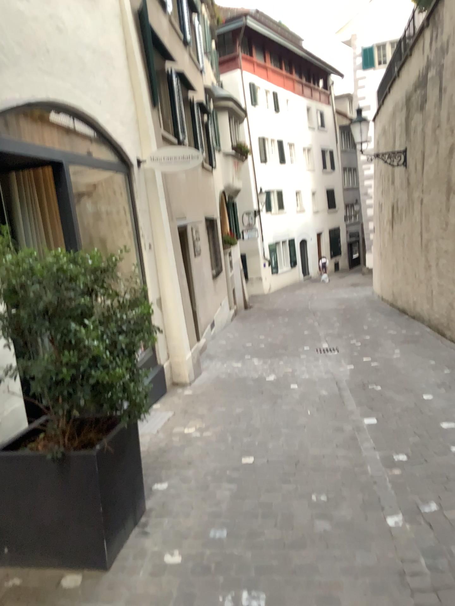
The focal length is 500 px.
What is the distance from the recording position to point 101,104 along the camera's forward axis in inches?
188

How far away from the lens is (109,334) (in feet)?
8.38

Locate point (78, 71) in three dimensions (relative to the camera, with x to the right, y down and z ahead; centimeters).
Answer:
(-128, -197, 430)

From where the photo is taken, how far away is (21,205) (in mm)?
4414

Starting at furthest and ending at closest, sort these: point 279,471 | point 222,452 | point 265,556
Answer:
1. point 222,452
2. point 279,471
3. point 265,556

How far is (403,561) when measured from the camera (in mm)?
2406

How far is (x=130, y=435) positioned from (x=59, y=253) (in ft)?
3.57

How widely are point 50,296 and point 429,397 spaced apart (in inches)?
150

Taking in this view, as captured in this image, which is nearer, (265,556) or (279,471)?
(265,556)

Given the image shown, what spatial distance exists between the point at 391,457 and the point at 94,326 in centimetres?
237

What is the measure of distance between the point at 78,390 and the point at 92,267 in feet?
2.03

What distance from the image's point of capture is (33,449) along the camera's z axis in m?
2.55

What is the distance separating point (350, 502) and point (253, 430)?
143 centimetres

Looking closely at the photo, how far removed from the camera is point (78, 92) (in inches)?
167

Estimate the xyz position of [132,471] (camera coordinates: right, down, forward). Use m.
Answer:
(-0.54, 0.96, 2.86)

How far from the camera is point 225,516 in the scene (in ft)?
9.62

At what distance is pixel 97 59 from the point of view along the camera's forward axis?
189 inches

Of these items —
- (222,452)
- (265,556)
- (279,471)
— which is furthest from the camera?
(222,452)

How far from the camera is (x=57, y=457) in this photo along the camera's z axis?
2391 mm

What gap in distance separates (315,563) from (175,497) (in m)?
1.08

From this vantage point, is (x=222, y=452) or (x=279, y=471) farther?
(x=222, y=452)

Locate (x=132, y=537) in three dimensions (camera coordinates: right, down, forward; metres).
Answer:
(-0.52, 1.30, 2.76)
